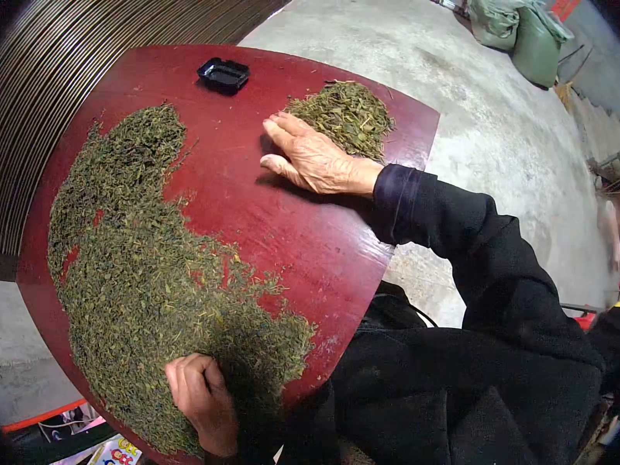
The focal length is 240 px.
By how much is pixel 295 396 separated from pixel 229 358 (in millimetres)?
104

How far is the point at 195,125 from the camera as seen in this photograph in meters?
0.340

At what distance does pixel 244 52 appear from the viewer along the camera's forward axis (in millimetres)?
357

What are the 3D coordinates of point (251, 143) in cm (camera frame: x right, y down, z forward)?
(-8.8, -13.3, 33.3)

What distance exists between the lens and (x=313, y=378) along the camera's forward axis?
0.901 feet

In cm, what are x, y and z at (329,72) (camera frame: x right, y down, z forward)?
(3.3, -28.1, 34.9)

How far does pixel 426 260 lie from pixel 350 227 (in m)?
0.682

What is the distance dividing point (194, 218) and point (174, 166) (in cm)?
10.0

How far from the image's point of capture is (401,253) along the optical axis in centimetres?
86.3

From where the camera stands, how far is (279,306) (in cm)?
29.4

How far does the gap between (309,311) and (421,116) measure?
345 millimetres

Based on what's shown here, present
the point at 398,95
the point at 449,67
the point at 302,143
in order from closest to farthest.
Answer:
the point at 302,143
the point at 398,95
the point at 449,67

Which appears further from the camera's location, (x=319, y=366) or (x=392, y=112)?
(x=392, y=112)

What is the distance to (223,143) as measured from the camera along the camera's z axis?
334 mm

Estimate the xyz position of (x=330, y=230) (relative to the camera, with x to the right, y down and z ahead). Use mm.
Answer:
(26, -3, 306)

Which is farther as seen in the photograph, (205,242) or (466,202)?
(205,242)

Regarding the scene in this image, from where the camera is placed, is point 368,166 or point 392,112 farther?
point 392,112

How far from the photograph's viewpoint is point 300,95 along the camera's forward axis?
0.341m

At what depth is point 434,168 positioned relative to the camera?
970 mm

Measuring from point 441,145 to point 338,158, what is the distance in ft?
3.188

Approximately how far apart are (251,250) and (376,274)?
165 mm

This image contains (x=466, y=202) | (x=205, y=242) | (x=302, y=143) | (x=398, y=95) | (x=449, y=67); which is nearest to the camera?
(x=466, y=202)

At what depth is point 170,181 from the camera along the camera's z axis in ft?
1.059
